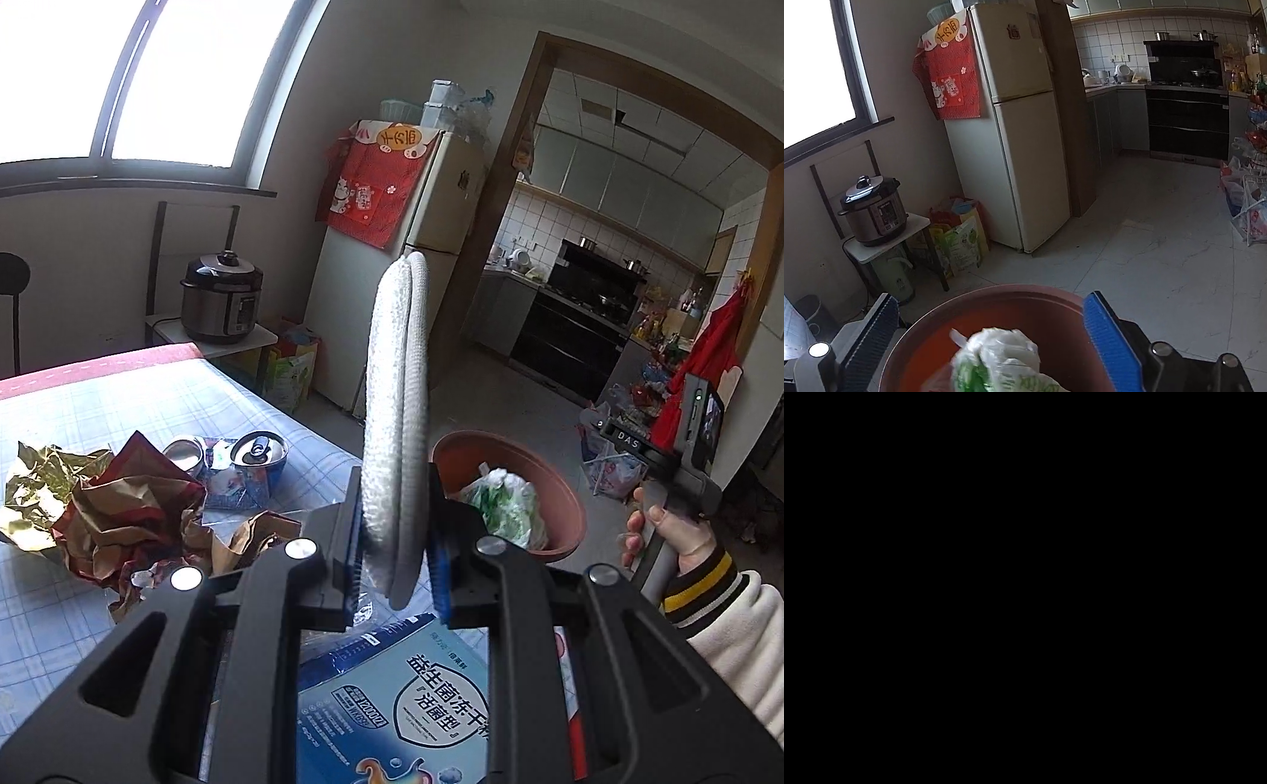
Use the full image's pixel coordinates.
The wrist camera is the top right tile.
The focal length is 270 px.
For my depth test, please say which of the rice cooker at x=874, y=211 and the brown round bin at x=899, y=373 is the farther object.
the rice cooker
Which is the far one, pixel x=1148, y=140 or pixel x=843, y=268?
pixel x=1148, y=140
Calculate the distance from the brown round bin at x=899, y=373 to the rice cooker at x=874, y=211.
3.0 ft
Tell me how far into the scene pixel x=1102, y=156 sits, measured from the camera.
8.5 ft
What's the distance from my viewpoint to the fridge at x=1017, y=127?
4.2 ft
